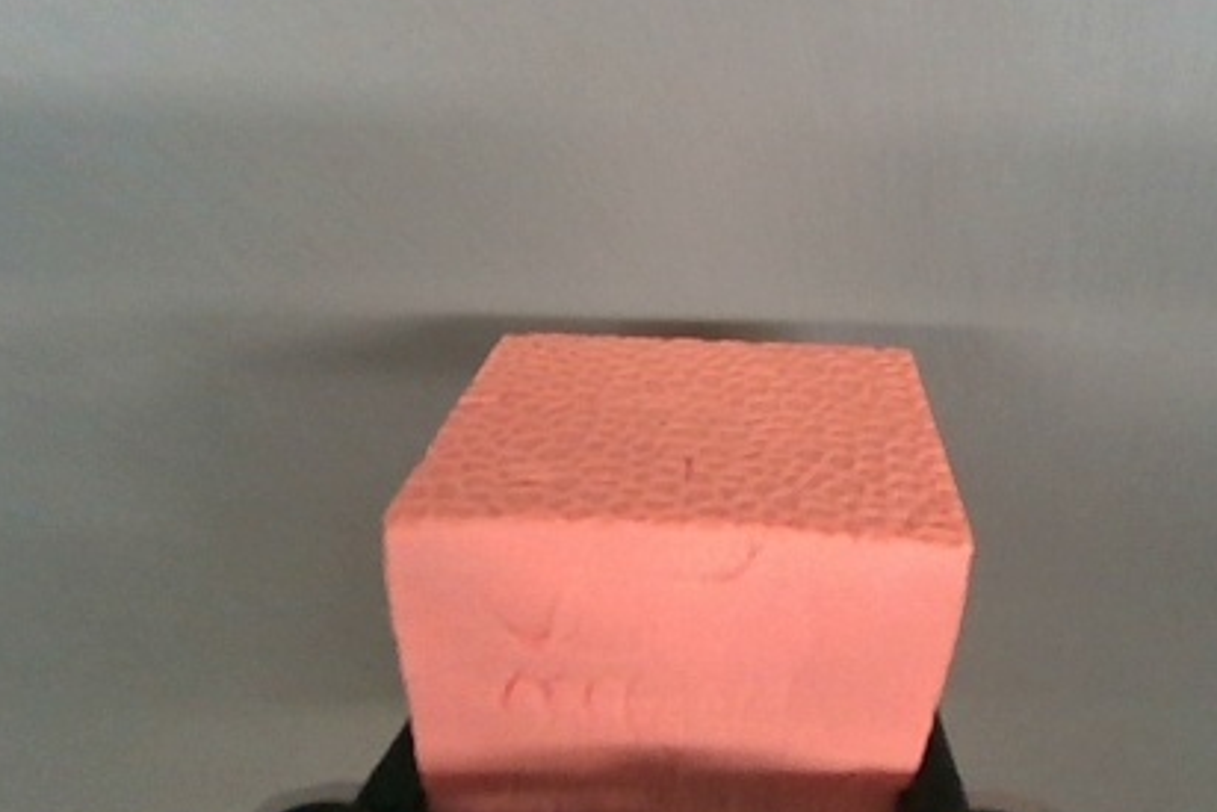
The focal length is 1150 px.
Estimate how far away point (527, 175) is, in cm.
19.2
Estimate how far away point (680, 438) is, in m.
0.133
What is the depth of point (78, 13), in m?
0.182
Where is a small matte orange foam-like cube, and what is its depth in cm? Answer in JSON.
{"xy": [674, 559], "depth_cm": 11.3}
